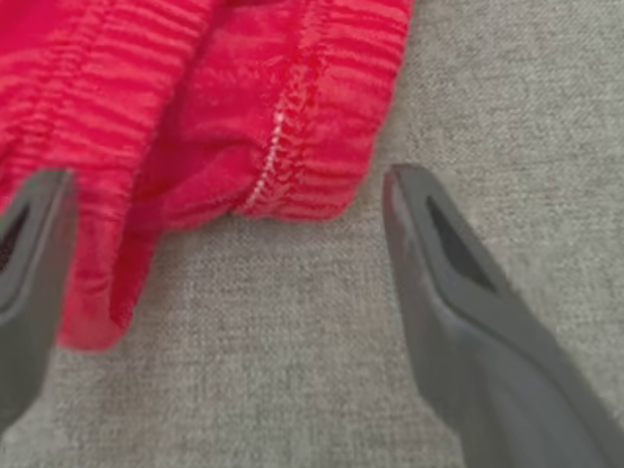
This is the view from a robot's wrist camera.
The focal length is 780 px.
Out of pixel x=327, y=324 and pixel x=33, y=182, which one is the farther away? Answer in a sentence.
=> When pixel x=327, y=324 and pixel x=33, y=182 are compared by camera distance, the farther is pixel x=327, y=324.
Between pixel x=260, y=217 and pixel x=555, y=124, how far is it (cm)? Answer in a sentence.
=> The real-world distance between pixel x=555, y=124 and pixel x=260, y=217 is approximately 5.6 cm.
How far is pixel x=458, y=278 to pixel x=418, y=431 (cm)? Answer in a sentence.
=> distance from pixel x=458, y=278 to pixel x=418, y=431 is roughly 4.3 cm
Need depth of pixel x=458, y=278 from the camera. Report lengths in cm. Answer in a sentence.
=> In camera coordinates, pixel x=458, y=278 has a depth of 8.8 cm.
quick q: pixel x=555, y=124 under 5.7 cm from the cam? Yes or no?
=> no
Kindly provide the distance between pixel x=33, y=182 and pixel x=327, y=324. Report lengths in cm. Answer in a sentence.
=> The distance from pixel x=33, y=182 to pixel x=327, y=324 is 5.5 cm.
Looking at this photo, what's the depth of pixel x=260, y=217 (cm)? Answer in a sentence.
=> The range from the camera to pixel x=260, y=217 is 14.0 cm.
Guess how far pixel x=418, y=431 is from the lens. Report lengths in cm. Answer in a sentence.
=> In this image, the depth of pixel x=418, y=431 is roughly 12.4 cm.
